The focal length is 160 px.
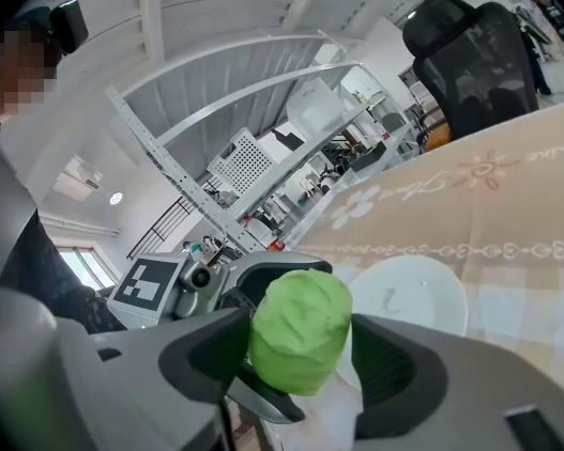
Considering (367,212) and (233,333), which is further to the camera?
(367,212)

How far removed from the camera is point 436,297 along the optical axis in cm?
10.2

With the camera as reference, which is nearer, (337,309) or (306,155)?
(337,309)

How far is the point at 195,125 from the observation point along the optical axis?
0.620 m

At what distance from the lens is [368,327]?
6.0 centimetres

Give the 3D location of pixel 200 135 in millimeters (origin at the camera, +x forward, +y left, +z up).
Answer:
(732, 418, 456)

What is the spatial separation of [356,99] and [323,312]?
2282 millimetres

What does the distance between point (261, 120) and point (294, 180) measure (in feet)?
12.276

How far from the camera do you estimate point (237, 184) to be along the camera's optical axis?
2.316 feet

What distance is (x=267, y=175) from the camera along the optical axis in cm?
66.1

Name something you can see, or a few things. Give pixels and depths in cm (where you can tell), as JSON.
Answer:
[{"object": "black office chair", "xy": [472, 60]}, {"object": "cabbage", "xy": [301, 329], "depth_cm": 7.0}, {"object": "plate", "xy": [412, 292], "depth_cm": 12.8}]

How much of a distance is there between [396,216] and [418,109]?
19.390 ft

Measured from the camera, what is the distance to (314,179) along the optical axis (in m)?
4.444

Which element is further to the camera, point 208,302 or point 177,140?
point 177,140

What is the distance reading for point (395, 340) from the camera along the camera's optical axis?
0.146ft

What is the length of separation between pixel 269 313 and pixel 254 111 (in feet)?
3.921

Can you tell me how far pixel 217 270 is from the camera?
0.512ft

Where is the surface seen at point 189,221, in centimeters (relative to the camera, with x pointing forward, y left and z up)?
(611.7, 368.0, 17.1)
